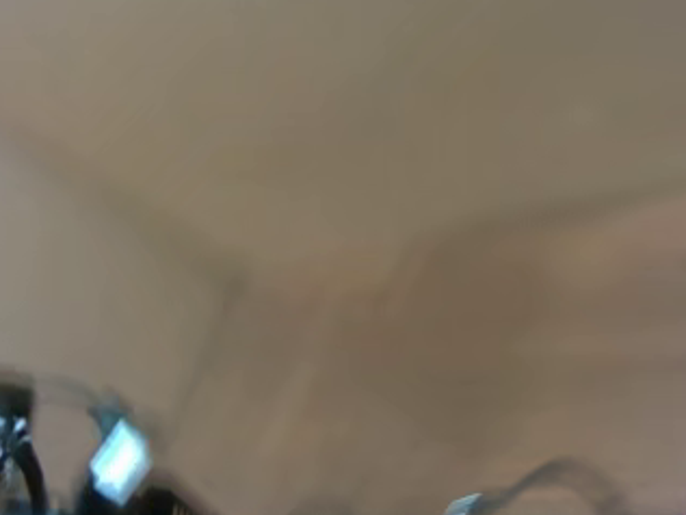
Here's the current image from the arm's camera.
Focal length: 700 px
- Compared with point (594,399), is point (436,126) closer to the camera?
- no
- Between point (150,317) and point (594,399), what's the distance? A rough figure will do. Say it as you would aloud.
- eighty-eight centimetres
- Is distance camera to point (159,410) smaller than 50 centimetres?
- no
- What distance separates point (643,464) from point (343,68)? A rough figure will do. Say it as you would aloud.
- forty centimetres
